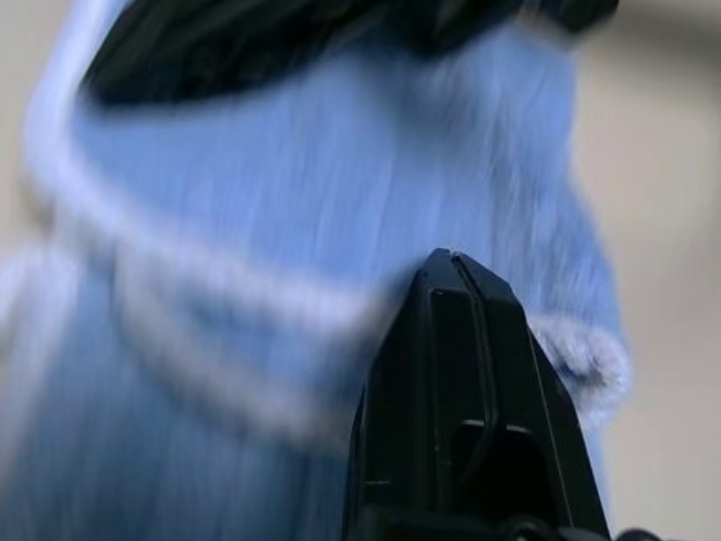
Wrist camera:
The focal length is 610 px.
I need to know which is nearer the camera, the surface at x=176, y=204 or the surface at x=141, y=475. Answer in a sentence.
The nearer to the camera, of the surface at x=176, y=204 and the surface at x=141, y=475, is the surface at x=141, y=475.

Estimate depth: the towel located at x=380, y=173. Answer in a sentence.
The depth of the towel located at x=380, y=173 is 6.2 inches.

Less than 10 inches from the camera: is that where the surface at x=178, y=501 is? True or false?
true

What depth would a depth sensor at the camera report for the surface at x=201, y=411? Answer in a sentence.
The surface at x=201, y=411 lies at roughly 4.8 inches from the camera.

